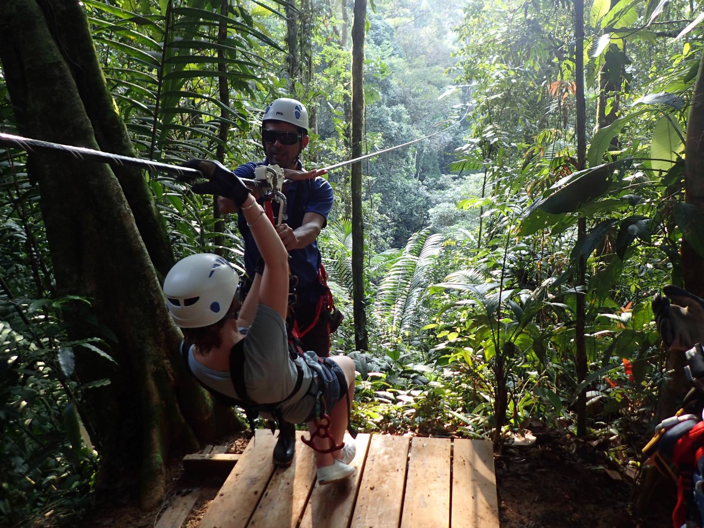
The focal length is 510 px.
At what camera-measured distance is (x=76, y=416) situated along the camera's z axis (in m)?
2.04

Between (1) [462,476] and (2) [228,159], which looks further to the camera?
(2) [228,159]

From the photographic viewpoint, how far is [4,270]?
289 cm

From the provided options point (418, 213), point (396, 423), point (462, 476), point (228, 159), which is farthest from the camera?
point (418, 213)

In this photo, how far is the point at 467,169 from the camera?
6.36 meters

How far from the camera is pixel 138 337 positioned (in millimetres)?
2478

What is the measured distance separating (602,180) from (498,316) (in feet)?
2.84

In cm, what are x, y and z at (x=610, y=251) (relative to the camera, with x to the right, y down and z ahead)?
(157, -7, 307)

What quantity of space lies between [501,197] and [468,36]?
4.69m

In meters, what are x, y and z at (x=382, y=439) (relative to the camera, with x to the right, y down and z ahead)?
(0.14, 0.82, 2.40)

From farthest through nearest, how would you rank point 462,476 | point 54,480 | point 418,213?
point 418,213, point 54,480, point 462,476

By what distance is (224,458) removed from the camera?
2486 millimetres

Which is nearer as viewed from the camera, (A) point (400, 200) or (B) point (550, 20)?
(B) point (550, 20)

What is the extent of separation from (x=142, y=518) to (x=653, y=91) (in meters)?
3.27

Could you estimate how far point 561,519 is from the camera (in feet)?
7.01

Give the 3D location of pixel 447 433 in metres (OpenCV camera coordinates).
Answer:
(0.55, 0.97, 2.93)

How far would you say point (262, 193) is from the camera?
179 centimetres

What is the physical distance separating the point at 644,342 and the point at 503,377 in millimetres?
686

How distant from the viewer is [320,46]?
14320 mm

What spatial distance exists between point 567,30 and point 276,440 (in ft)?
13.3

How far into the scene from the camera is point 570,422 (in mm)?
2877

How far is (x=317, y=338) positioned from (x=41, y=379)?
1147 millimetres

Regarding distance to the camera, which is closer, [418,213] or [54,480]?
[54,480]
